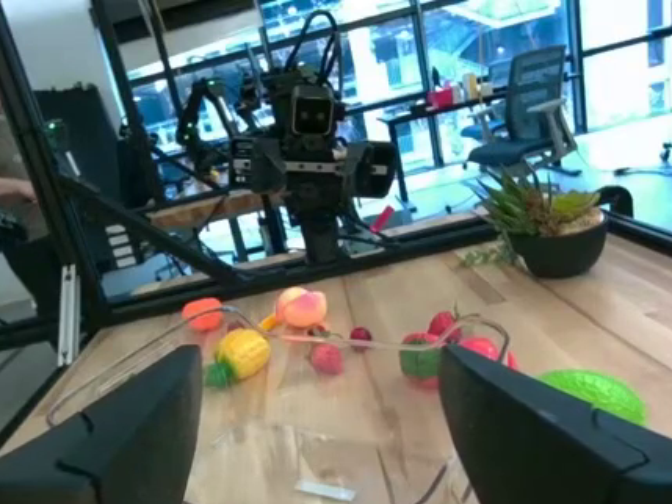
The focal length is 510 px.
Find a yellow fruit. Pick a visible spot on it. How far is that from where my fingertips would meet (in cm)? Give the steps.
Where the fingertips would meet: at (334, 368), depth ≈ 10.9 cm
Yellow fruit: at (245, 349), depth ≈ 50.8 cm
Ahead = object depth - fingertip depth = 50.8 - 10.9 = 39.9 cm
Right of the fingertips ≈ -5.0 cm
Down from the fingertips ≈ 5.0 cm
Total distance = √(ahead² + right² + down²) = √(39.9² + (-5.0)² + 5.0²) = 40.5 cm
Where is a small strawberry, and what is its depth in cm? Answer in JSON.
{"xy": [325, 354], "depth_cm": 50.8}
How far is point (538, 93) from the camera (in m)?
3.954
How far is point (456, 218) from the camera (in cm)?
84.3
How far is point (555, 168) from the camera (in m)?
4.136
